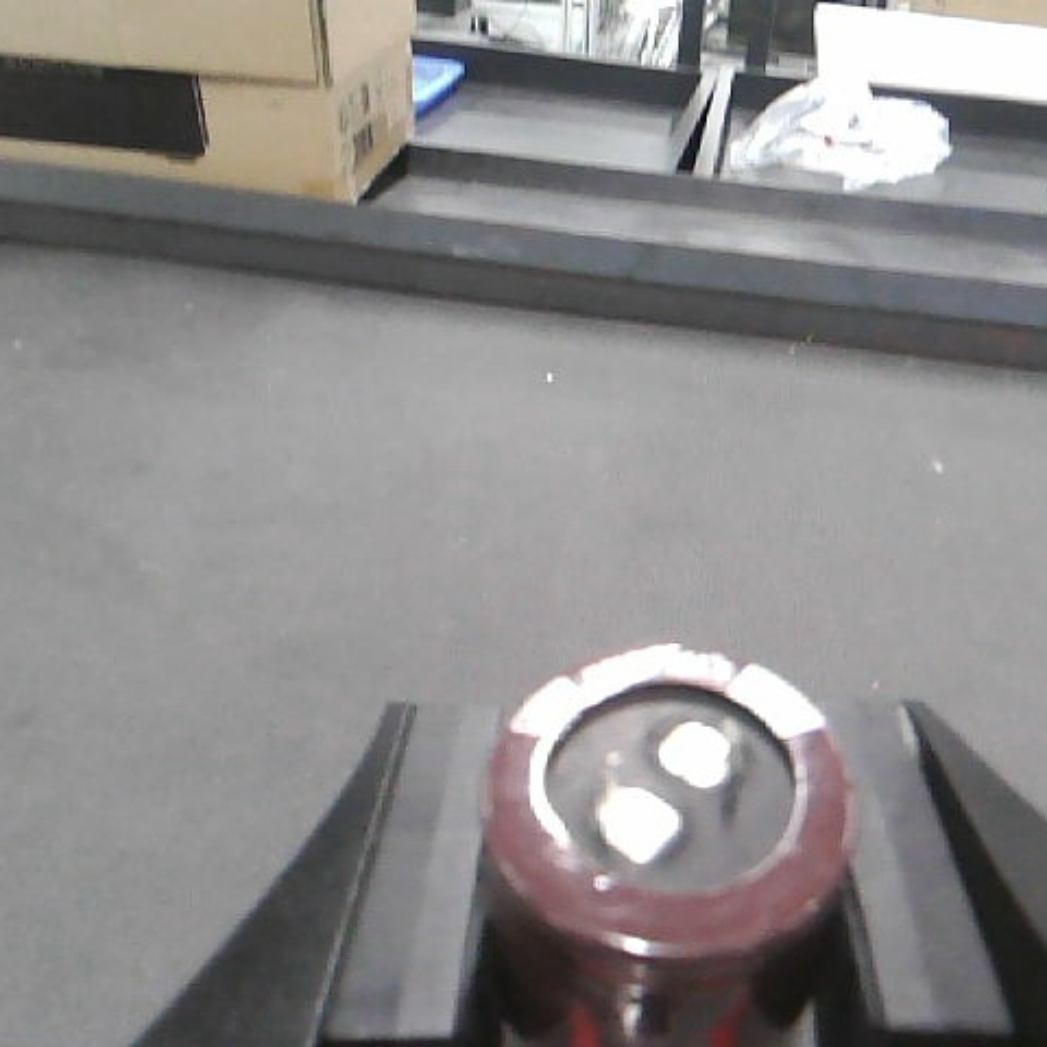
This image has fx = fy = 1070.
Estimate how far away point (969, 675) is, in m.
0.608
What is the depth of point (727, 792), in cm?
8.7
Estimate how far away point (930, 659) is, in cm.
61.6
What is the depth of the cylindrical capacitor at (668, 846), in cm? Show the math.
Actual span ≈ 2.8 cm
Edge pixels: (487, 846), (851, 846)
Span in pixels = 851 - 487 = 364 px
Distance from the camera = focal length * actual span / span in pixels = 1070 * 2.8 / 364 = 8.2 cm
